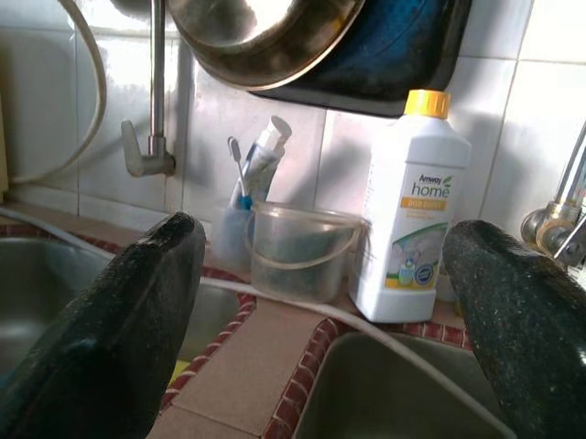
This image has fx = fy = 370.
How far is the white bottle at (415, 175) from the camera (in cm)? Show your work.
Physical size ≈ 22.3 cm
Edge pixels: (380, 322), (435, 92)
Apparent size = √((435 − 380)² + (322 − 92)²) = 236 px
Distance = focal length × physical size ÷ apparent size = 370 × 22.3 ÷ 236 = 35.0 cm
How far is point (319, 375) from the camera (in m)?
0.29
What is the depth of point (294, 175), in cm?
46.5
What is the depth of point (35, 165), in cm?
58.6
